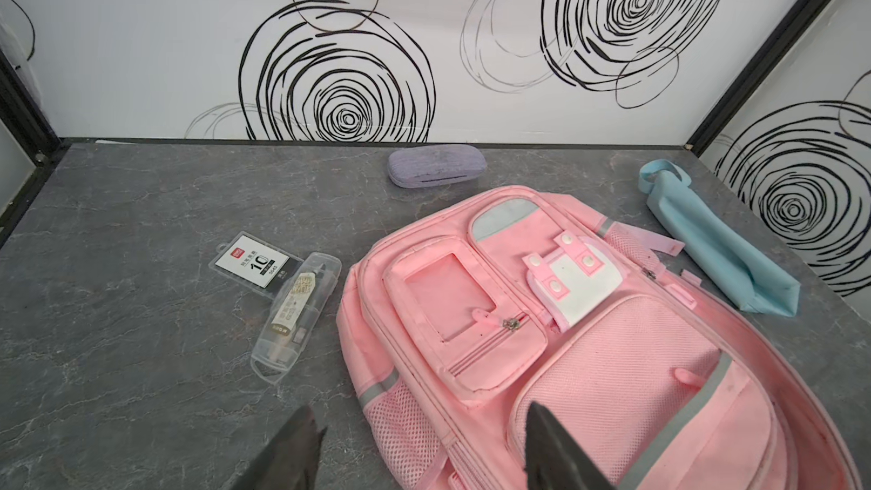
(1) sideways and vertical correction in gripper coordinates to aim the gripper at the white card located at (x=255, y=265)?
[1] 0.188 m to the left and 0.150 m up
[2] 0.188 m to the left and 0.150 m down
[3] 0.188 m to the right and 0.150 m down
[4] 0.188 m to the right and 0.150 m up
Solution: [2]
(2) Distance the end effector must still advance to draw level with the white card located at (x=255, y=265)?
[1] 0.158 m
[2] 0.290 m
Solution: [2]
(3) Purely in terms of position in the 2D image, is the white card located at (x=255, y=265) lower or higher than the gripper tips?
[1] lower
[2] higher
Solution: [2]
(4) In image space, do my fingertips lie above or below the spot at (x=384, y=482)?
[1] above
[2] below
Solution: [1]
